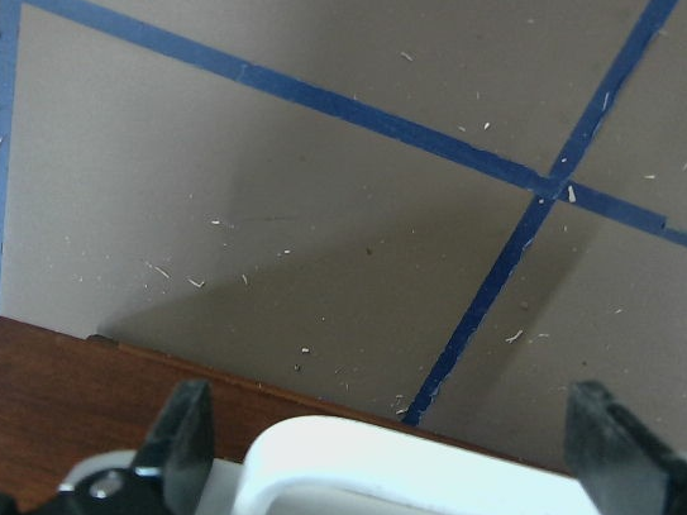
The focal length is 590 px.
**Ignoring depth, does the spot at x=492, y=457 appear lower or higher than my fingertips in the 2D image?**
lower

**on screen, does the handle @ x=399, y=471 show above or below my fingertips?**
below

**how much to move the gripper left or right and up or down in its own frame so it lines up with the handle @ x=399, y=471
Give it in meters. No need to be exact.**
0.01 m right and 0.05 m down

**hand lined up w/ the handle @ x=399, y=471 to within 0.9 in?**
no

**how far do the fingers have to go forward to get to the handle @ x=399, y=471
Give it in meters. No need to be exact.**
0.03 m

